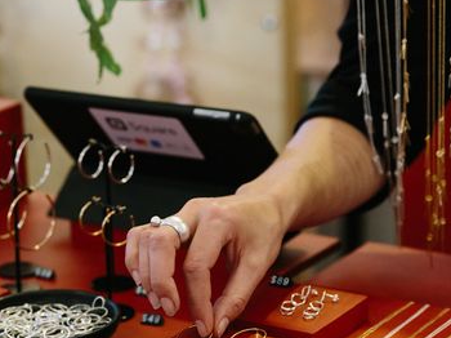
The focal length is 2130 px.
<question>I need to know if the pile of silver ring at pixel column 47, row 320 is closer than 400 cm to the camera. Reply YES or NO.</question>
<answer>YES</answer>
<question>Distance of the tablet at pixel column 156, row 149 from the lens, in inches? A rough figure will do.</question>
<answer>76</answer>
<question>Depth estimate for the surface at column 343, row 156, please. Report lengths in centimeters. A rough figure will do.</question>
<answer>182</answer>
